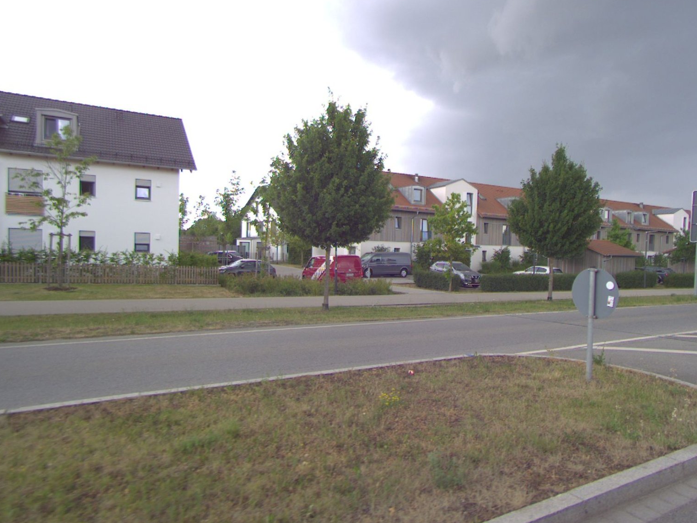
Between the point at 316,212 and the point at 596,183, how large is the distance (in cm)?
1354

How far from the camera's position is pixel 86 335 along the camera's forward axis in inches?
315

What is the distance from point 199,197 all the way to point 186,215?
9.28m

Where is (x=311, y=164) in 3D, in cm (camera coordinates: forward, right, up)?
(1424, -116, 293)

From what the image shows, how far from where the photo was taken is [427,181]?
49086mm

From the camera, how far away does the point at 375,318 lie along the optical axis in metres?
10.7

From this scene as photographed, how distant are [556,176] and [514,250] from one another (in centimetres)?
3253

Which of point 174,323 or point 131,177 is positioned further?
point 131,177

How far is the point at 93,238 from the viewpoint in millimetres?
24573

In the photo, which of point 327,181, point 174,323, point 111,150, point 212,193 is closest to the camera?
point 174,323

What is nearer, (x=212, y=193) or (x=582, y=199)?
(x=582, y=199)

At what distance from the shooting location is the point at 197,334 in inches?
325

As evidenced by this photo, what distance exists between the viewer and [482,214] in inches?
1910

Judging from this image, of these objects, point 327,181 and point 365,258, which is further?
point 365,258

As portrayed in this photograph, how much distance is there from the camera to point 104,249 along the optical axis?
24.8 m

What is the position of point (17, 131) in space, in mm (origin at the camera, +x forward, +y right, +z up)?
(22992, -16799, 6363)

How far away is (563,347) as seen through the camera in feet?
25.6

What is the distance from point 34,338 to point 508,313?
10.6m

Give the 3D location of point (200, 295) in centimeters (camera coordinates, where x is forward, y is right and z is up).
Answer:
(1747, -570, -126)

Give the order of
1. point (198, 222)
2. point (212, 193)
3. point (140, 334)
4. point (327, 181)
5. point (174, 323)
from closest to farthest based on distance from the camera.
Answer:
point (140, 334) → point (174, 323) → point (327, 181) → point (212, 193) → point (198, 222)

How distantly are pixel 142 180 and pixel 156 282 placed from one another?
7788mm

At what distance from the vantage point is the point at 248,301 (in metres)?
16.5

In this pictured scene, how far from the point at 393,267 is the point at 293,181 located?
76.1ft
